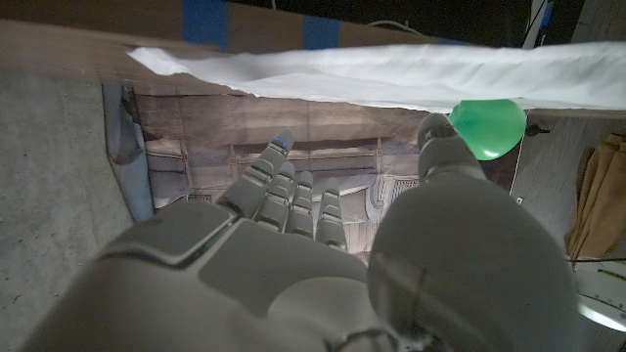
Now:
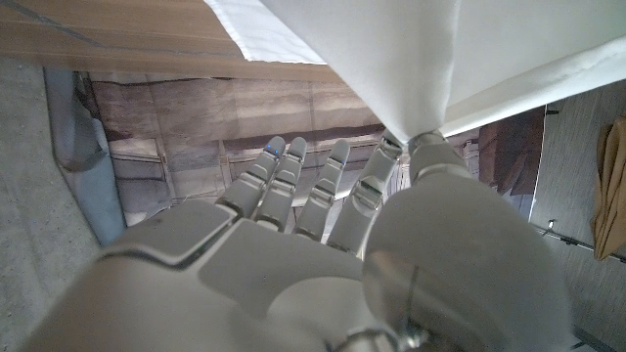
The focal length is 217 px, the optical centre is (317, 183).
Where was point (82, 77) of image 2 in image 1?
[128, 90]
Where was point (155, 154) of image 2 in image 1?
[179, 152]
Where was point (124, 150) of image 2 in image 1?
[156, 148]
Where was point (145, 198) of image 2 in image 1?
[169, 187]
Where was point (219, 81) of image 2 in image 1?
[233, 97]
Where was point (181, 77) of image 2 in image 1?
[203, 93]
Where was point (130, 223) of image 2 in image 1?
[157, 206]
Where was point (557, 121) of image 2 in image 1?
[547, 140]
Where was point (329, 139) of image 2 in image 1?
[321, 149]
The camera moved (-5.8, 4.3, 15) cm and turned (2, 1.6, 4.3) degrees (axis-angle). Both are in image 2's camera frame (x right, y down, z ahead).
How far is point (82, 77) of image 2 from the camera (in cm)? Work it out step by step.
Same point in image 1: (128, 90)
Lens distortion: small, but non-square pixels can throw off triangulation
Estimated depth ≈ 56.2 cm
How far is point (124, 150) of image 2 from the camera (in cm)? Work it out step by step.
Same point in image 1: (156, 148)
Lens distortion: small
With the camera's turn undone = (156, 148) rotated by (-2, -1.6, -4.3) degrees = (145, 168)
Parallax in x = 145 - 124 = 21 px
Pixels from centre = 145 - 317 = -172 px
Depth = (focal length * move right - pixels from centre * move ahead) / parallax = (217 * (-5.8) - (-172) * 15) / 21 = (-1258.6 - (-2580)) / 21 = 1321.4 / 21 = 62.9 cm
